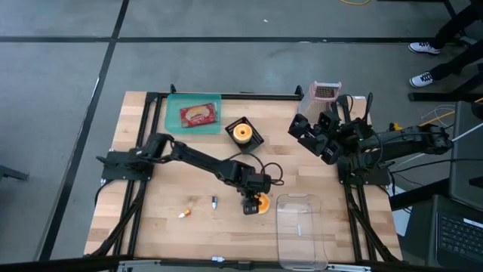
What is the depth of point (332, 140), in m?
0.63
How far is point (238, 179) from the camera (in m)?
0.76
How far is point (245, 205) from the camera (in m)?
0.87
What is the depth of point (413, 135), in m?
0.69
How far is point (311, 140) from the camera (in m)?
0.64
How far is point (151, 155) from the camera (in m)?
0.70
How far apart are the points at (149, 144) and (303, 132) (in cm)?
45.9
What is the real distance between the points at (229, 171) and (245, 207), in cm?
19.4
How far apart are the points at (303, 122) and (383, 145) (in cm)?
26.2
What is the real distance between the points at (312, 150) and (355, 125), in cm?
14.1
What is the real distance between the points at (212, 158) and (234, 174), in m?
0.09
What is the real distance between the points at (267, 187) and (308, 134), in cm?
22.2
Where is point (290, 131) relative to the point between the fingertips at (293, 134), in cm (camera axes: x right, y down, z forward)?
-0.2, -1.1, 2.2
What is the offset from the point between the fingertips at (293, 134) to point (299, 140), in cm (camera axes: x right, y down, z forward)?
1.2, 1.4, -2.0
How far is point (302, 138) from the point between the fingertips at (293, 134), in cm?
2.9
